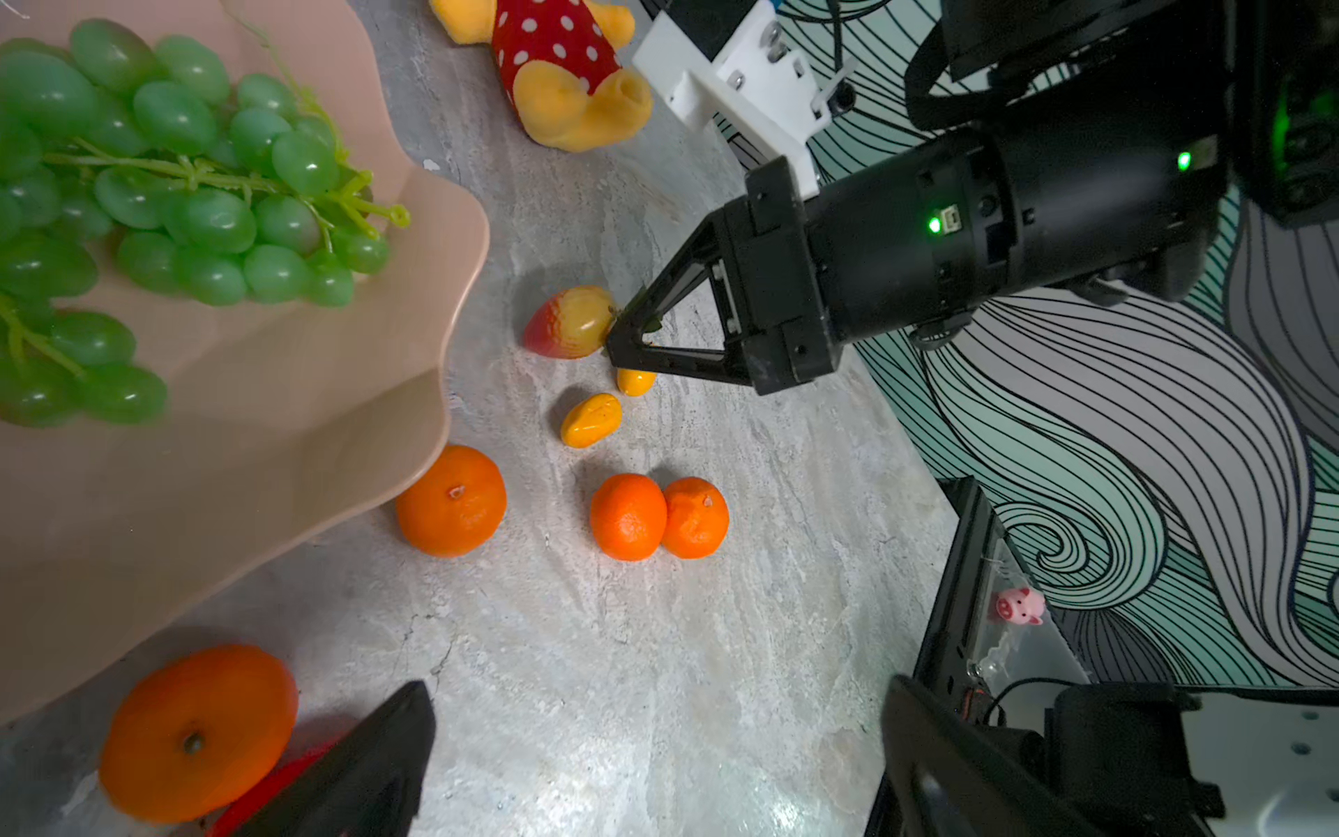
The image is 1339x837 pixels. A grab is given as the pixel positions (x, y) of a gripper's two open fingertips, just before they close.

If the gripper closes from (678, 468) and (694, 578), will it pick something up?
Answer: Yes

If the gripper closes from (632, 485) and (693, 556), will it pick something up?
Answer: No

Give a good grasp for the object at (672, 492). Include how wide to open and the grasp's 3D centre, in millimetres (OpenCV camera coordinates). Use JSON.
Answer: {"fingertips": [[645, 468], [655, 582]], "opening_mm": 59, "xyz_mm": [-5, 49, 261]}

